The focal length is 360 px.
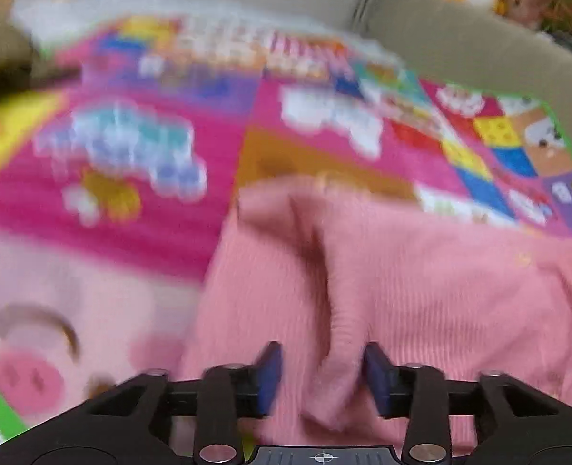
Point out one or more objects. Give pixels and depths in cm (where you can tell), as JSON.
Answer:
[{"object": "pink ribbed knit garment", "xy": [440, 292]}, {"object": "beige sofa", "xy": [535, 92], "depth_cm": 66.8}, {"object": "colourful play mat", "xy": [154, 215], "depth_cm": 22.3}]

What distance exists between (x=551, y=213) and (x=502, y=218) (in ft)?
0.744

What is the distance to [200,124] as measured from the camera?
317mm

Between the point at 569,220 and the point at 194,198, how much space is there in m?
0.650

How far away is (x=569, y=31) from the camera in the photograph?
668mm

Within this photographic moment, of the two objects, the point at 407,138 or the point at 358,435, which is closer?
the point at 358,435

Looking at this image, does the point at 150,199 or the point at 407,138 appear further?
the point at 407,138

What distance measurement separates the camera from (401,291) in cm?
17.6

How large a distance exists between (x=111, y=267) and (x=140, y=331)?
0.044 metres

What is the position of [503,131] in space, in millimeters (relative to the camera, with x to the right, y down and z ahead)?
(488, -243, 680)

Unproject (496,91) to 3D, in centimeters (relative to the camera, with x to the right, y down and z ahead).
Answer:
(54.7, -39.4, 77.5)

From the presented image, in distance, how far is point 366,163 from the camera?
379 millimetres

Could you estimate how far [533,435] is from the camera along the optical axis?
0.168ft

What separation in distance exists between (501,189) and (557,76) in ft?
1.467

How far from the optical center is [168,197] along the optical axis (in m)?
0.242

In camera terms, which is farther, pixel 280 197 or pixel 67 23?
pixel 67 23

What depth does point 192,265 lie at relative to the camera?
0.673 ft

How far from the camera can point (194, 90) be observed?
1.167ft
